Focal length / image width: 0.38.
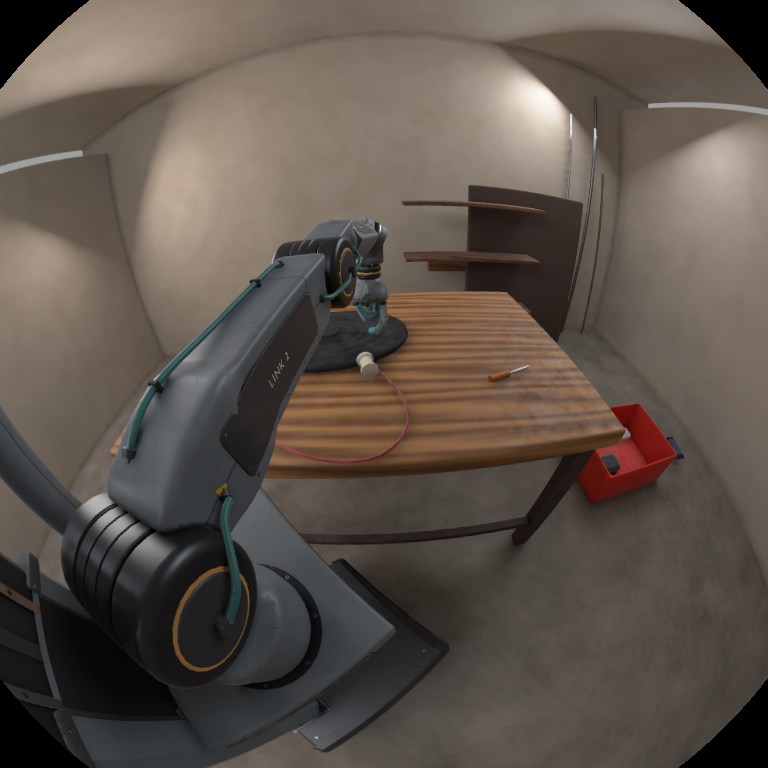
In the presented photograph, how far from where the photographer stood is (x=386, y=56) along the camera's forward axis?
105.2 centimetres

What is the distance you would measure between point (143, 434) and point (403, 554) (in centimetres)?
110.2

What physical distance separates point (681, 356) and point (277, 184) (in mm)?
3122

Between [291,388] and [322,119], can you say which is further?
[322,119]

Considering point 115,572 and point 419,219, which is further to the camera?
point 419,219

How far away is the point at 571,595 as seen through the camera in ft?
2.476

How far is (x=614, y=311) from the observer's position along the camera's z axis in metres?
2.005

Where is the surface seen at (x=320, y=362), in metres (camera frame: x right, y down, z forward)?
(-0.166, -0.056, 0.749)

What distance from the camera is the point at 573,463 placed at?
2.073 feet

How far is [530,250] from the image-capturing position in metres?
1.729

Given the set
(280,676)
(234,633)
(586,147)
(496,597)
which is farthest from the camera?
(586,147)

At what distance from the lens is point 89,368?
1.443 metres

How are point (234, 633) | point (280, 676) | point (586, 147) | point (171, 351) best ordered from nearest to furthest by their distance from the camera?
point (234, 633), point (280, 676), point (586, 147), point (171, 351)

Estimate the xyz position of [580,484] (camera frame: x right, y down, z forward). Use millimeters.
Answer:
(963, 492, 1145)

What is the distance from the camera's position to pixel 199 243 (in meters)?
1.828

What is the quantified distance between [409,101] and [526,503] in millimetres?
2475

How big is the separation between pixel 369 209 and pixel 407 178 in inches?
13.85

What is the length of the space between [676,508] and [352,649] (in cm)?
176.8

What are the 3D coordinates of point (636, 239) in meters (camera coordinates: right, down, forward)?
(2.047, -1.171, 1.523)

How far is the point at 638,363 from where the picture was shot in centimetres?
176.6

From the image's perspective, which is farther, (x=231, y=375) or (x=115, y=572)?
(x=231, y=375)

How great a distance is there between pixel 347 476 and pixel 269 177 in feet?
6.829

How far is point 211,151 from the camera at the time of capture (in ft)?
4.550
